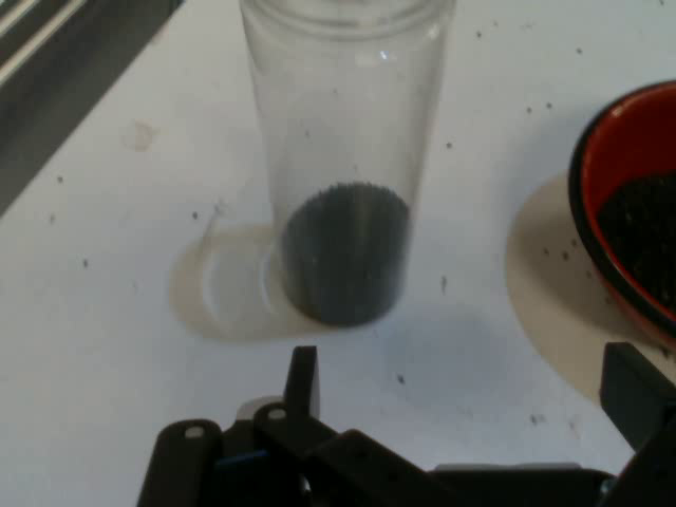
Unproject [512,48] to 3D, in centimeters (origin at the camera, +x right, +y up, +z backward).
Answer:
(11.3, 13.4, -41.7)

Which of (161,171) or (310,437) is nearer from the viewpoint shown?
(310,437)

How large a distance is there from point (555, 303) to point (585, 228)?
2.25 inches

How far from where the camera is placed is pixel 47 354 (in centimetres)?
30.9

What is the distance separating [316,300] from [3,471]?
0.507 ft

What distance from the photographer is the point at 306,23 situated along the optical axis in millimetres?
169

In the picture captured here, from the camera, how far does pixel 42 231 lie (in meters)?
0.347

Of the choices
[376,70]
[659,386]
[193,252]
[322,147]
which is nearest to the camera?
[659,386]

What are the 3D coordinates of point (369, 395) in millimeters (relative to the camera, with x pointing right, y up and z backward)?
(14, -65, -294)

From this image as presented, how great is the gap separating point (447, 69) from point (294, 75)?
0.251 meters

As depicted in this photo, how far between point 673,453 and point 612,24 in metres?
0.388

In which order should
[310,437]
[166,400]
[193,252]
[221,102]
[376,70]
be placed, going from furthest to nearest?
[221,102] → [193,252] → [166,400] → [376,70] → [310,437]

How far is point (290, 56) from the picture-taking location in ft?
0.580

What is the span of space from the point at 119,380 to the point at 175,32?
9.69 inches

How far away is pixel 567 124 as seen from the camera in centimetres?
38.1

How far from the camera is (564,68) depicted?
406 mm

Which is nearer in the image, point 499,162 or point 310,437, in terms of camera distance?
point 310,437

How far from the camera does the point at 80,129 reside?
387 mm

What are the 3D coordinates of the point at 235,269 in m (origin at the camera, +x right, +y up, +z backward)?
(-0.054, -0.008, -0.332)

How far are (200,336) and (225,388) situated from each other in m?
0.031

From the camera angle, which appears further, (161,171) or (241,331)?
(161,171)

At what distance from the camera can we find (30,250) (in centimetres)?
34.1

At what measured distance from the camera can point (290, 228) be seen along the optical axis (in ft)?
0.829
